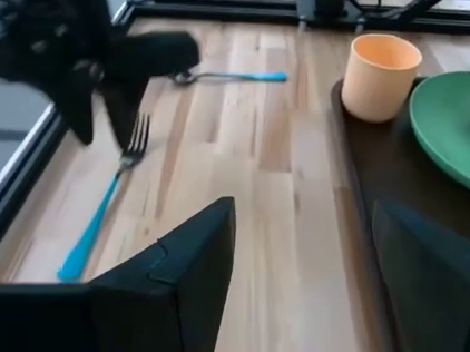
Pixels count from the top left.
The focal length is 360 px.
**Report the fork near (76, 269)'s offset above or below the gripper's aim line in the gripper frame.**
146 millimeters down

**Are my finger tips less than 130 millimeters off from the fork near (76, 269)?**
no

